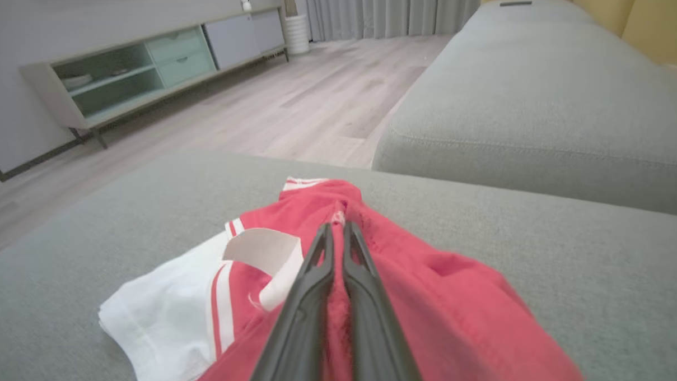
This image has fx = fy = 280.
Estimate the camera's range to the surface at <186, 107>. Report lengths in m. Leave out the unit.
2.08
Estimate the camera's range to the surface at <46, 280>. Report lengths in m. Leave out the unit.
0.25
Estimate the camera's range to the surface at <139, 86>. Report lengths in m. Leave out the unit.
1.90
Estimate the camera's range to the surface at <179, 334>. Report lengths in m. Leave out the unit.
0.17
Estimate the camera's range to the surface at <505, 246>. Report lengths in m. Leave out the unit.
0.21
Estimate the camera's range to the surface at <97, 64>. Report lengths in m. Leave out the unit.
1.65
distance camera the surface at <131, 138>
Report lengths in m. Leave out the unit.
1.71
What is the true 3D distance from the surface at <139, 86> to the surface at <97, 64>? Report lengths in m. Leave out the unit.
0.27
